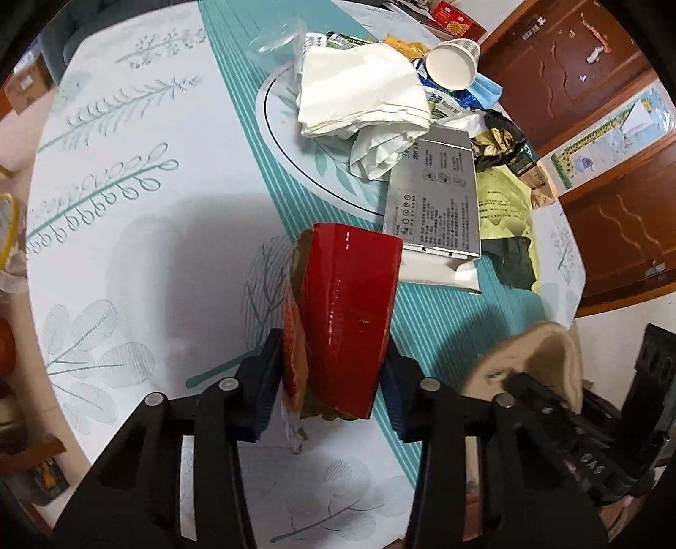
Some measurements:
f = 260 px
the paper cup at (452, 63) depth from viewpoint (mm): 175
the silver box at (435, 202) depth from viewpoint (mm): 146
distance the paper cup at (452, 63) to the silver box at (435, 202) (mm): 172
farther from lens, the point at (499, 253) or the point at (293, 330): point at (499, 253)
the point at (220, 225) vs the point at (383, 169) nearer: point at (220, 225)
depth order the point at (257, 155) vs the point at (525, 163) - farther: point at (525, 163)
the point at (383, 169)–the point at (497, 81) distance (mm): 2277
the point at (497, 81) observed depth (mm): 1365
